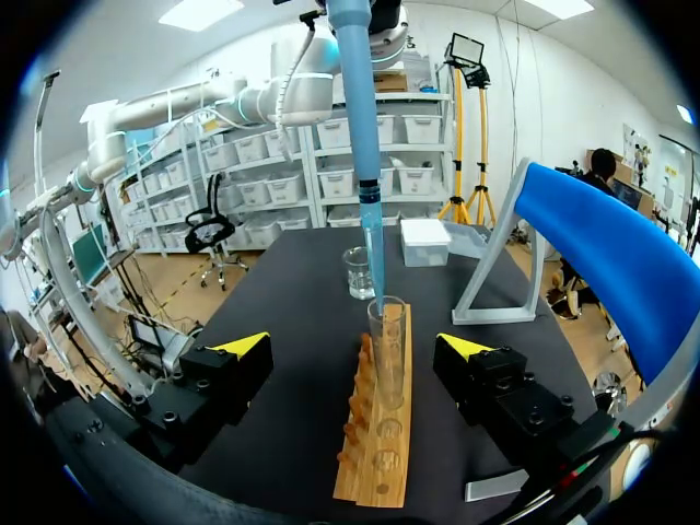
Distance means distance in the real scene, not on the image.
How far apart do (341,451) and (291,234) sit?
65.6 cm

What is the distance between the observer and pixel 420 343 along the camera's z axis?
0.33 m

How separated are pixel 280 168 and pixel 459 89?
179.9cm

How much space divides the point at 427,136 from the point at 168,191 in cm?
319.5

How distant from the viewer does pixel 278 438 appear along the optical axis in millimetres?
208

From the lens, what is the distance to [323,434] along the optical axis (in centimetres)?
21.4

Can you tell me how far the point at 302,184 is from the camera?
1919 millimetres

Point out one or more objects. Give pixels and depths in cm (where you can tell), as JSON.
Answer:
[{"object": "pipette", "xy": [359, 131], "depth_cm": 7.4}, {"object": "rack", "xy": [376, 438], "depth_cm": 14.6}, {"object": "tube", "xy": [385, 350]}]

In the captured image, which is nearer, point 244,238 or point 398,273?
point 398,273

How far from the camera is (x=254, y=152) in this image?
174.9 centimetres

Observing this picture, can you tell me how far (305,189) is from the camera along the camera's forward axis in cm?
199.4

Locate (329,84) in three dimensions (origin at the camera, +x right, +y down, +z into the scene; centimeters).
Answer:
(-3.9, -27.4, 29.6)

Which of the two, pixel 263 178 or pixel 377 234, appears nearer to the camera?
pixel 377 234

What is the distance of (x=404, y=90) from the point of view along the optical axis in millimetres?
1506

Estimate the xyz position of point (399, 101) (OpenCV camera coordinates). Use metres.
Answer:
(0.406, -1.379, 1.706)

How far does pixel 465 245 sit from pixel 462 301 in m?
0.22

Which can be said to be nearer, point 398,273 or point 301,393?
point 301,393

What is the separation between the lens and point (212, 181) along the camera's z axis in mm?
1708
